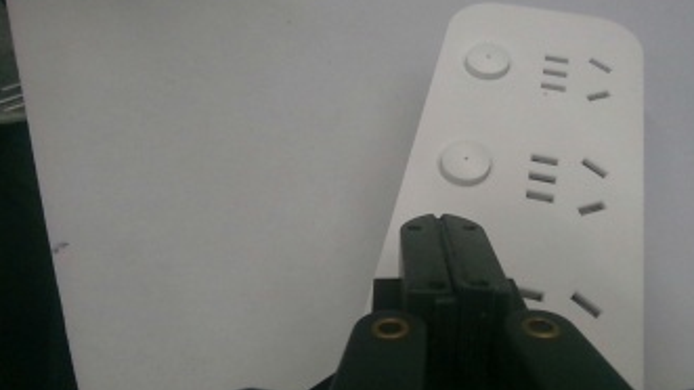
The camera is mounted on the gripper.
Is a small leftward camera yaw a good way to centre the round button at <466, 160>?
no
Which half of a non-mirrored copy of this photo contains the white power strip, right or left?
right
